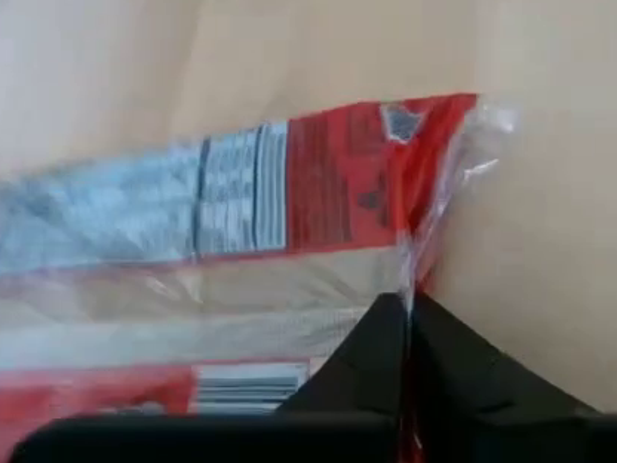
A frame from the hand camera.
please estimate depth for the grey-white label panel @ (180, 250)
In meters, please. Return JSON. -> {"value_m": 0.138}
please estimate depth for point (448, 303)
In meters, please. Return JSON. -> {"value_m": 0.114}
please estimate depth for point (141, 207)
In meters, please. Return JSON. -> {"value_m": 0.146}
please estimate depth for point (255, 223)
In meters, please. Return JSON. -> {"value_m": 0.131}
please estimate depth for point (367, 272)
In meters, please. Return JSON. -> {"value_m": 0.118}
